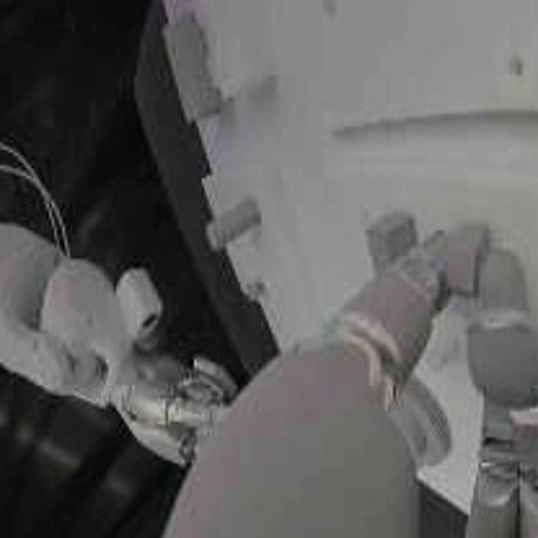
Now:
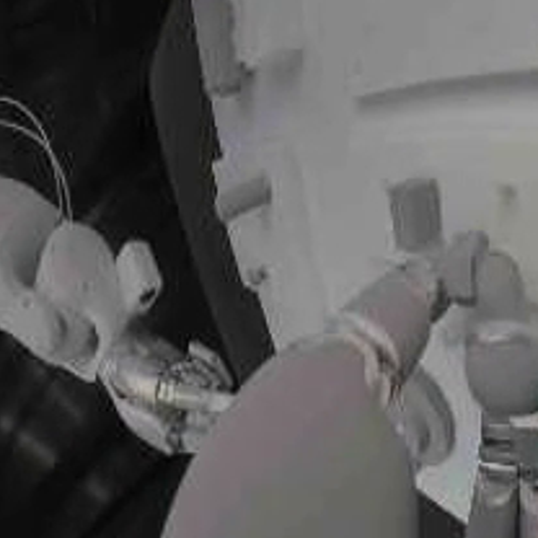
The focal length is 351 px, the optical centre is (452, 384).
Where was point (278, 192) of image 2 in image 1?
[266, 216]
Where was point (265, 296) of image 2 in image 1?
[265, 304]
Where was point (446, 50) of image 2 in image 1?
[409, 88]
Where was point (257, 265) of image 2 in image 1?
[254, 279]
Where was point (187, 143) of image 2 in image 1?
[176, 152]
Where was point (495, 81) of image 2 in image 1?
[461, 115]
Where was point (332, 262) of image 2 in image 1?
[324, 279]
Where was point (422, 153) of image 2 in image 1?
[396, 189]
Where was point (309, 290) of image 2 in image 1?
[305, 305]
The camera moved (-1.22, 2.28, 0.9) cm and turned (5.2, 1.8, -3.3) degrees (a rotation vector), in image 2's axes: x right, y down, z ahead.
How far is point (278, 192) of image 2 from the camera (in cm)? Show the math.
Match in image 1: (266, 216)
Lens distortion: too large to triangulate
Depth ≈ 20.9 cm
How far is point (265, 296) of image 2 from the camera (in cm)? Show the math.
Match in image 1: (265, 304)
Lens distortion: too large to triangulate
Depth ≈ 31.0 cm
